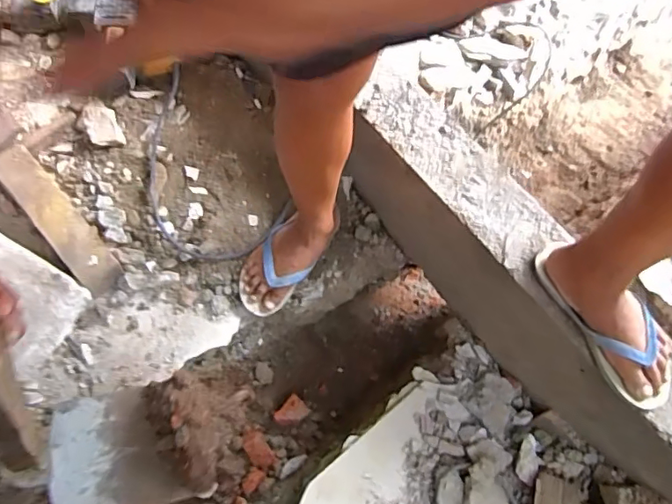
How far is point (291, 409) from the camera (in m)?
1.029
